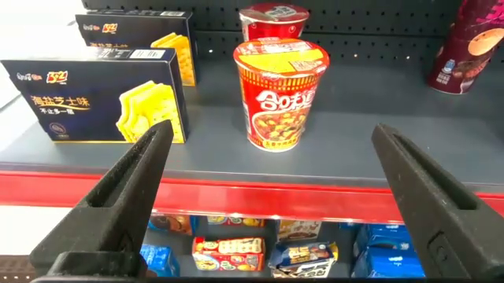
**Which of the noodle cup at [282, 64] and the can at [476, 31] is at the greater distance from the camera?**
The can.

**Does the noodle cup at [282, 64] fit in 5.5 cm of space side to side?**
No.

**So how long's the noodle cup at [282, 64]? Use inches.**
4.6 in.

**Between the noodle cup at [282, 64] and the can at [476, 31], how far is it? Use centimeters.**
28.3 cm.

